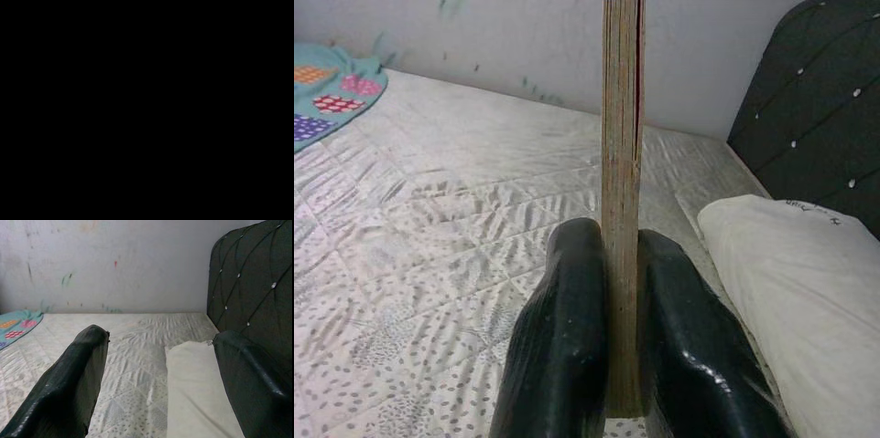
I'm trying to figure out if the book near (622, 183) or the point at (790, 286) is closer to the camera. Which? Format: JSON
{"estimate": "book near (622, 183)"}
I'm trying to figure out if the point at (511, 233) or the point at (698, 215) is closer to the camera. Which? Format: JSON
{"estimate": "point at (511, 233)"}
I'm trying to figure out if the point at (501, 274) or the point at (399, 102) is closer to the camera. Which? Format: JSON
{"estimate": "point at (501, 274)"}
